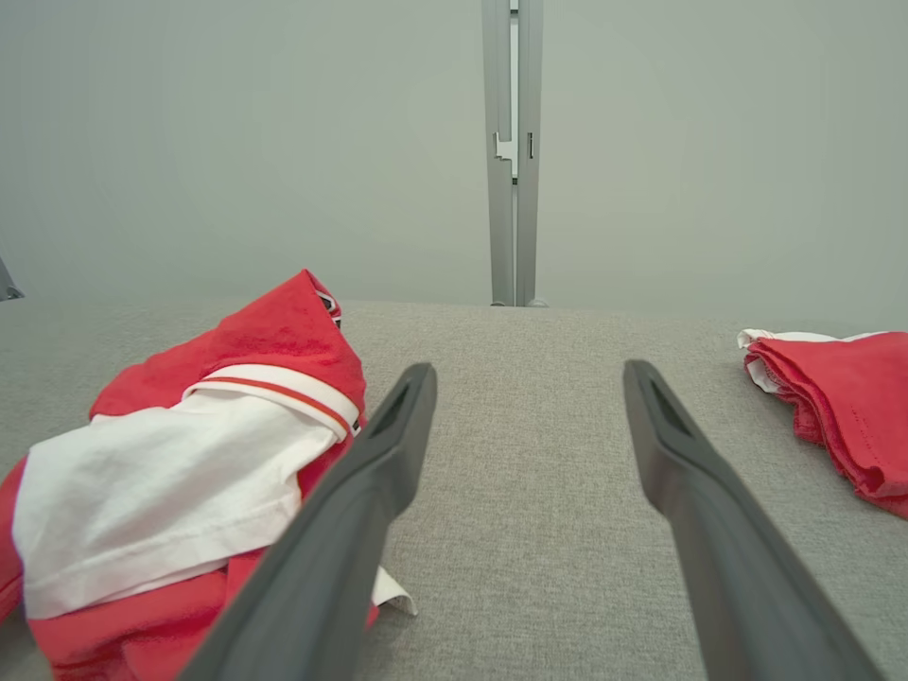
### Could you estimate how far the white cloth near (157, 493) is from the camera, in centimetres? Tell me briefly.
Around 19.6 cm.

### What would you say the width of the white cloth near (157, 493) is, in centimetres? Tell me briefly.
I'd say 7.7 cm.

